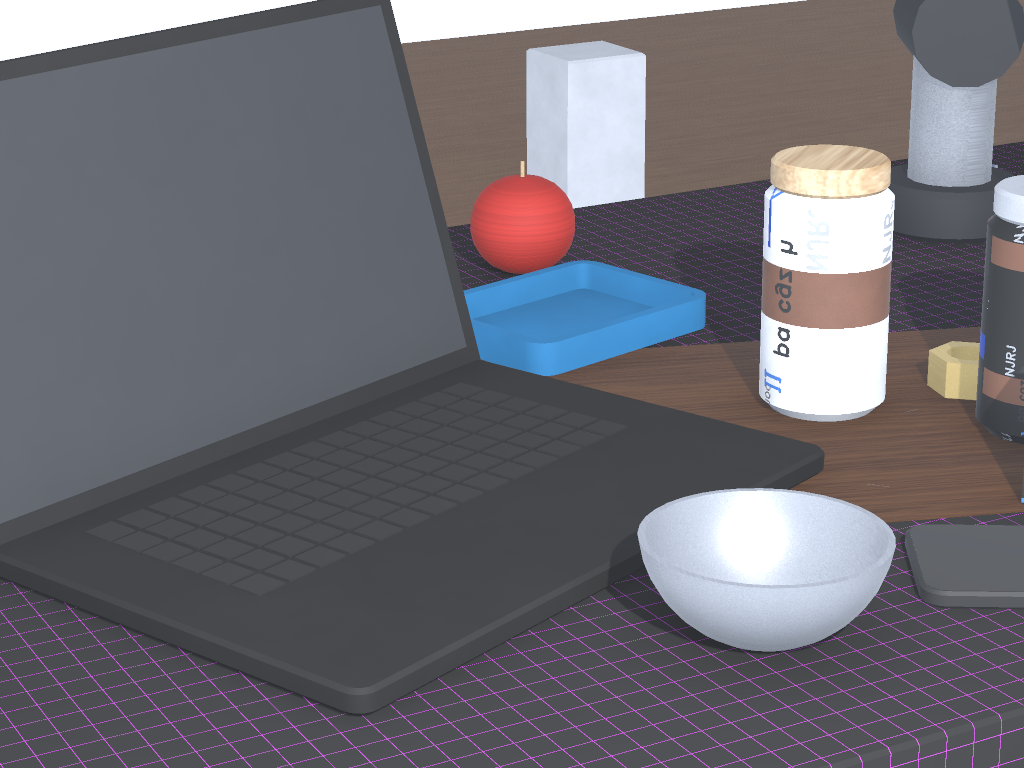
Input: Let me know the depth of the bowl.
Output: 98.7 cm
Input: open gripper how much for the jar at (x=826, y=282)?
Output: 6.6 cm
Input: Figure out the length of the jar at (x=826, y=282).
Output: 14.4 cm
Input: checking depth order, the jar at (x=826, y=282) or the tray nearer the camera?
Output: The jar
